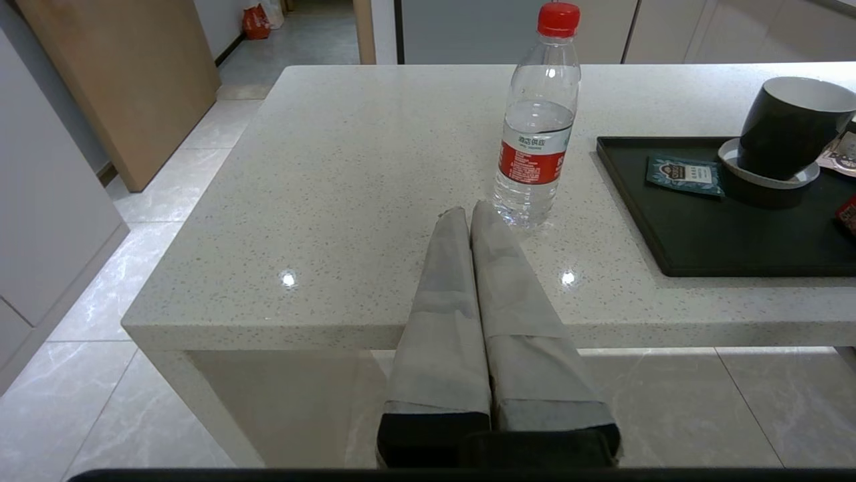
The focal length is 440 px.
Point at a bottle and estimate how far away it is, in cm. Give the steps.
Pixel: (537, 120)
Edges: (505, 108), (573, 121)
Span in the image = √((573 - 505)² + (121 - 108)²) = 69 px
True span ≈ 6.2 cm
Distance = focal length · true span / span in the image = 440 · 6.2 / 69 = 39.5 cm
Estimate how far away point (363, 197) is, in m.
0.506
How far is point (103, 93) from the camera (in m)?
1.604
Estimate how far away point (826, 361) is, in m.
1.238
